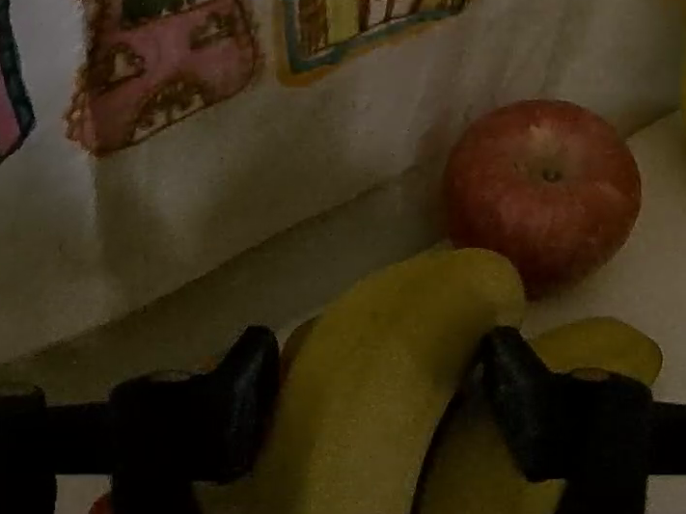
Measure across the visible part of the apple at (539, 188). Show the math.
True span ≈ 6.7 cm
Opposite edges: (462, 134), (619, 246)
Span in the image = sqrt((619 - 462)^2 + (246 - 134)^2) = 193 px
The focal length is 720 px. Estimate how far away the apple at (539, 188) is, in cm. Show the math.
Depth = focal length * true span / span in the image = 720 * 6.7 / 193 = 25.0 cm
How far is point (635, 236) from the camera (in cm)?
28.3
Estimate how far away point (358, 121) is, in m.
0.215
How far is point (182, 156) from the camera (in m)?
0.171
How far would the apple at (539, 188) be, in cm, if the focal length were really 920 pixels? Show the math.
Depth = focal length * true span / span in the image = 920 * 6.7 / 193 = 31.9 cm
